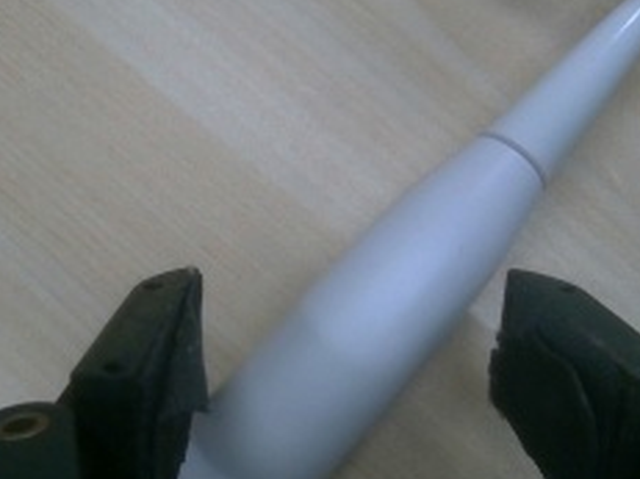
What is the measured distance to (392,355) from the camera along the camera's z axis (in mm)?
111

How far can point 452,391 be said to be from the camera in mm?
121

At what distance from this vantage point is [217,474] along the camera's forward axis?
0.315 feet

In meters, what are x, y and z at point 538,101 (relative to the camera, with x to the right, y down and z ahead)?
(0.045, -0.029, 0.128)

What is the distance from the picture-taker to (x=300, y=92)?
0.13 m

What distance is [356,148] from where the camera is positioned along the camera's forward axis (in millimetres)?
131

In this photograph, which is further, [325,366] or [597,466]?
[325,366]

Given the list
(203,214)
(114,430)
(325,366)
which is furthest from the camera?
(203,214)

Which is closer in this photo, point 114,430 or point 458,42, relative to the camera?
point 114,430

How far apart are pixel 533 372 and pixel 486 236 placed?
0.04 m

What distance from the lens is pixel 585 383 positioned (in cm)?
7.3

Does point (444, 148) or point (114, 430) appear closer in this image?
point (114, 430)

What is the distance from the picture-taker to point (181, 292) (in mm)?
85

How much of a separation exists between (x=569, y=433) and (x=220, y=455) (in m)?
0.05

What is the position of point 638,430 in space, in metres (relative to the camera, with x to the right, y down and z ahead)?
(0.035, 0.021, 0.067)

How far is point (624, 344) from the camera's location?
2.87 inches

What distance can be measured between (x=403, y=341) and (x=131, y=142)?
7.3 cm

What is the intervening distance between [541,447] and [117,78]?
0.371 feet

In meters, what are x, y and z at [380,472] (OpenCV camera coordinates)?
(0.012, 0.046, 0.118)

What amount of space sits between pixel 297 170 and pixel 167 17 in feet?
0.15

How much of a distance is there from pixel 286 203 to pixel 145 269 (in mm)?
33

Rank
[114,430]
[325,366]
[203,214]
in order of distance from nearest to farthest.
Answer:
1. [114,430]
2. [325,366]
3. [203,214]

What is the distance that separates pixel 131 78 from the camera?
13.6 cm
